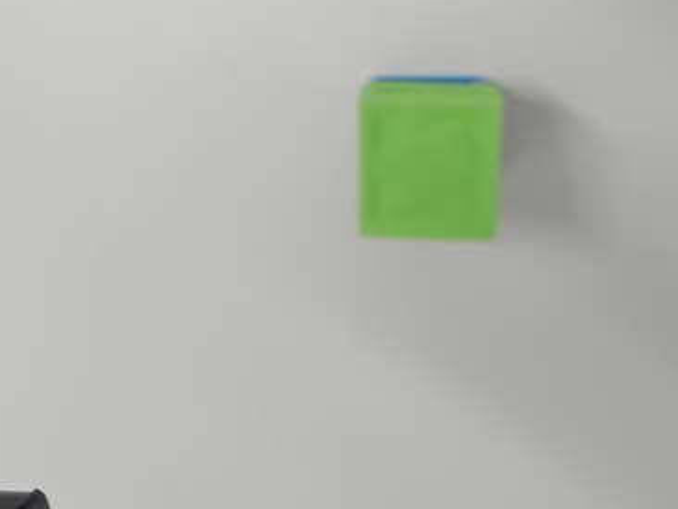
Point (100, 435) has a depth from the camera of 51 cm.
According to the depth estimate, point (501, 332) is 48 cm from the camera.
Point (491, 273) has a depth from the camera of 47 cm.
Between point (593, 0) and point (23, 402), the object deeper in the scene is point (23, 402).
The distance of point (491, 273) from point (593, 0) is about 14 cm.
